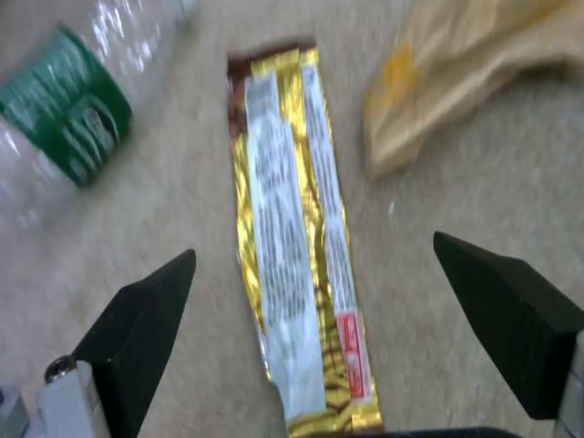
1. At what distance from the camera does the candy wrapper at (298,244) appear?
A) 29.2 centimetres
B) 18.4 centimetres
B) 18.4 centimetres
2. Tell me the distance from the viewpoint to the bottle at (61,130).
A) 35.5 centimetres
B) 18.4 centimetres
B) 18.4 centimetres
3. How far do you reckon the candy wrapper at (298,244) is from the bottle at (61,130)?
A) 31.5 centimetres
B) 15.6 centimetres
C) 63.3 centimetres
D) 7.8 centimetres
B) 15.6 centimetres
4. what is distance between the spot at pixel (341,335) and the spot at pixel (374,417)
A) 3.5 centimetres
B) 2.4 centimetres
A) 3.5 centimetres
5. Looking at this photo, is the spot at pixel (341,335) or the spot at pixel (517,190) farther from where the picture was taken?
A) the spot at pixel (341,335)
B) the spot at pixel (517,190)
B) the spot at pixel (517,190)
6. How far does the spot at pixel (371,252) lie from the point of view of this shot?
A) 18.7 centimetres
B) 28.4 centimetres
A) 18.7 centimetres
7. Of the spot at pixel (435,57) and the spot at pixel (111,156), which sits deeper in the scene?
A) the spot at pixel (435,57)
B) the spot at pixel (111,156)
B) the spot at pixel (111,156)
